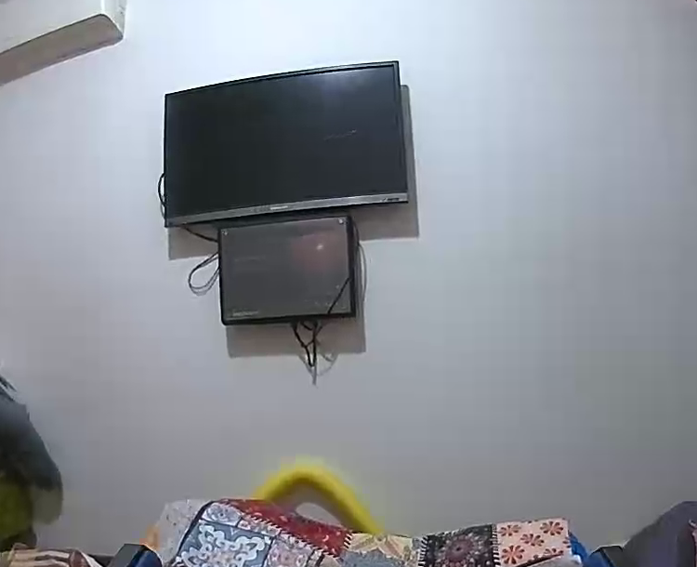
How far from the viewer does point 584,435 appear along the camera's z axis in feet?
5.07

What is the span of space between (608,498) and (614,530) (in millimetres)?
111

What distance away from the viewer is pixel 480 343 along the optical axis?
5.258 ft

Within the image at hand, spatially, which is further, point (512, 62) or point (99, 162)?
point (99, 162)

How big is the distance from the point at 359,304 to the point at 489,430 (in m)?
0.52

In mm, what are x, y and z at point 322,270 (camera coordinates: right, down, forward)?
(-73, -36, 1603)

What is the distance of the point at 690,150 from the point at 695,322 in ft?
1.79

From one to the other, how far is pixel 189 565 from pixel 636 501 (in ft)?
4.51

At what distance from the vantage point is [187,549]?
783mm

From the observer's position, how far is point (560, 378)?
1.57 metres

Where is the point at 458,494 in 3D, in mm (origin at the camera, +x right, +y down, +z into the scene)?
(324, 612, 1580)

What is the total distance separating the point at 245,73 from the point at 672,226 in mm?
1396

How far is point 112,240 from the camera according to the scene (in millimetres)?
1771

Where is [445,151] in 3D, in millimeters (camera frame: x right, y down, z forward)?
(279, -394, 1655)

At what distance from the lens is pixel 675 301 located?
1537mm

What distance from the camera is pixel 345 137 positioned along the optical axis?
162.5 centimetres

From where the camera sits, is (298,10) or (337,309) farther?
(298,10)

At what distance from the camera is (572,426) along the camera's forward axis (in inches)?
61.09

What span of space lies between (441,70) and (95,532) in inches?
74.34

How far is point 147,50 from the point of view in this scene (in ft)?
5.95

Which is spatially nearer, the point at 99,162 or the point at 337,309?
the point at 337,309
